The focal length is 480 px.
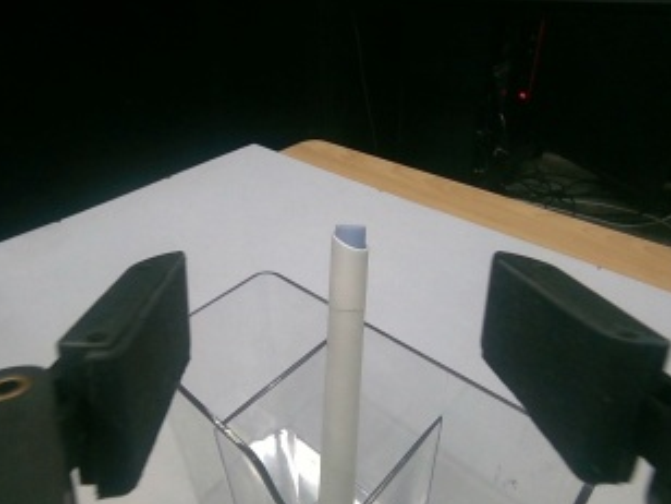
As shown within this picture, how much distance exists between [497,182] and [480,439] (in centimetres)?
187.8

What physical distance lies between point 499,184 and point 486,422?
6.239 ft

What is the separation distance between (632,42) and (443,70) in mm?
577

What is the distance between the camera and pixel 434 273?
36.9cm

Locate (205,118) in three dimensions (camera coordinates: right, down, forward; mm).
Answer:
(-275, -281, 978)

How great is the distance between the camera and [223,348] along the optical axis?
18.8cm

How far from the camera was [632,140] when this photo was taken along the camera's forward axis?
160.6 centimetres

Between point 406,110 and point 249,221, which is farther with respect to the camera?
point 406,110

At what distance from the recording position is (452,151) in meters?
1.66

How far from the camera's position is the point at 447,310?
0.33 meters

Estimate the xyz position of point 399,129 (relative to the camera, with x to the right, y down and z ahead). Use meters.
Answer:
(0.218, -0.423, 1.671)

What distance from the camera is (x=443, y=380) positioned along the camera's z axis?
0.516 feet

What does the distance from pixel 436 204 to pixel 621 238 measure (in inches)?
6.42

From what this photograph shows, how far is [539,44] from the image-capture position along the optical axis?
71.60 inches

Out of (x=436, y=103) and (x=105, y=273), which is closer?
(x=105, y=273)

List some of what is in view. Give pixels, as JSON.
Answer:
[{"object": "white pen", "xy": [345, 352]}]

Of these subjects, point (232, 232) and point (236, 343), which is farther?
point (232, 232)

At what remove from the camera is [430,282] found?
14.12 inches
